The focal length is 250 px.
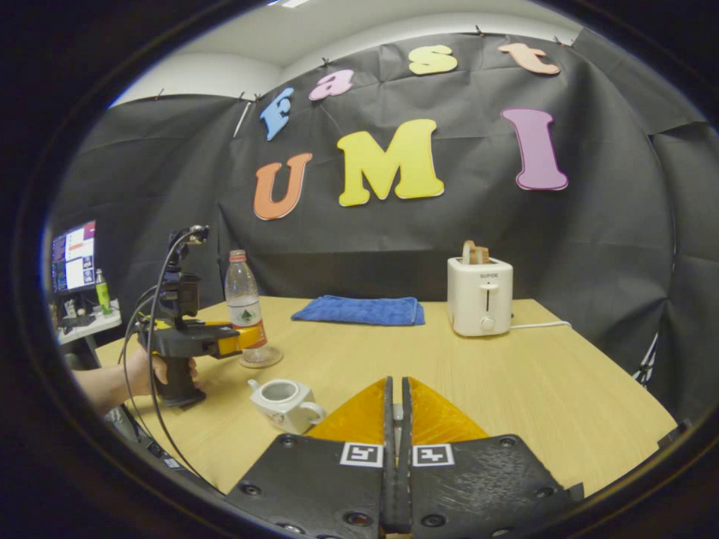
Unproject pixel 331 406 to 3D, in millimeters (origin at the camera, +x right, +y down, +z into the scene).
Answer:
(-46, 202, 266)

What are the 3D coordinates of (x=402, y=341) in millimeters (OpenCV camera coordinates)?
(84, 168, 462)

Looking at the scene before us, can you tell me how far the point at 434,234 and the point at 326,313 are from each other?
0.394 m

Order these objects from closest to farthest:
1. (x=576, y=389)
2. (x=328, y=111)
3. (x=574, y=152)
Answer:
(x=576, y=389), (x=574, y=152), (x=328, y=111)

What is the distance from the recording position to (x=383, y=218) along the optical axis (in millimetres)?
726

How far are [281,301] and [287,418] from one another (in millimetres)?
715

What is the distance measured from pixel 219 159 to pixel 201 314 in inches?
39.23

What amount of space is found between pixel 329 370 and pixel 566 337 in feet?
1.521

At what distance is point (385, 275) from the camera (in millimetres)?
744

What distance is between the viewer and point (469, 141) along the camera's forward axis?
548 millimetres

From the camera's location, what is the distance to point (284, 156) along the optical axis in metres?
0.928

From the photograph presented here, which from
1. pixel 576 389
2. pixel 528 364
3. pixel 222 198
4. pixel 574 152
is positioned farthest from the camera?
pixel 222 198

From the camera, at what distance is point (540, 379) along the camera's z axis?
0.234 metres

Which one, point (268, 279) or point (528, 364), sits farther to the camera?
point (268, 279)

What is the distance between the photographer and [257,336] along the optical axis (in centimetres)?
35.8

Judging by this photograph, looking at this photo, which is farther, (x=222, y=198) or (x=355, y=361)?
(x=222, y=198)

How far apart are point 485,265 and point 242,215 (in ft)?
3.428

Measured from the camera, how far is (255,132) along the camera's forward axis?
1.036 metres

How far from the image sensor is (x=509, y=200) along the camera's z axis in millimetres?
521

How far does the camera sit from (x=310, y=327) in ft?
1.906

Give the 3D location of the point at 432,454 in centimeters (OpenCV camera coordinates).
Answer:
(2.1, 7.4, 5.7)

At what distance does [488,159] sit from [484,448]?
2.306ft
